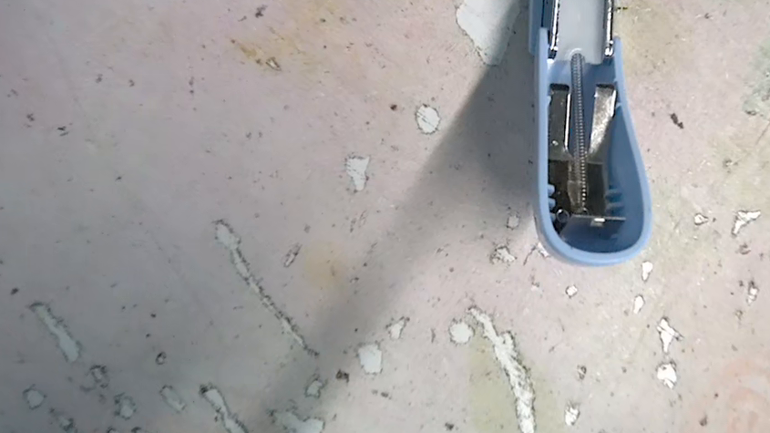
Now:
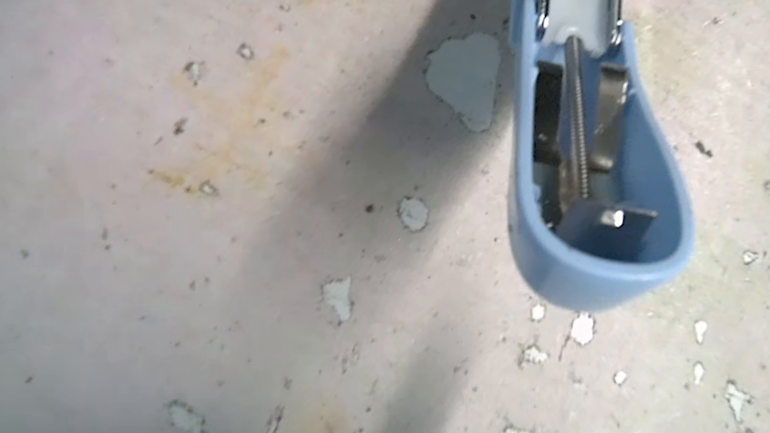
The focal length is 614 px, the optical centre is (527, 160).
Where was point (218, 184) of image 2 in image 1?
[281, 62]
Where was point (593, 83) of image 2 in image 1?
moved
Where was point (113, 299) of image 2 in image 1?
[189, 132]
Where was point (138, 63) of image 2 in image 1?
out of view
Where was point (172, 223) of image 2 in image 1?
[242, 84]
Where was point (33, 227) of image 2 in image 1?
[141, 64]
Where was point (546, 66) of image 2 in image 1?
moved
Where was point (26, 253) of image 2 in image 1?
[133, 83]
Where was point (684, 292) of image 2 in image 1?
hidden
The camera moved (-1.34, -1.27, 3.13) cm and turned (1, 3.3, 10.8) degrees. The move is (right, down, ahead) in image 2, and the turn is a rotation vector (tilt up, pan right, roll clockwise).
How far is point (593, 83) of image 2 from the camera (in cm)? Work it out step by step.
Same point in image 1: it moved, so can't triangulate
Depth by eye ≈ 11.6 cm
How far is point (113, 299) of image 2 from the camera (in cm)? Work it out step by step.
Same point in image 1: (189, 132)
Lens distortion: small, but non-square pixels can throw off triangulation
Depth by eye ≈ 12.3 cm
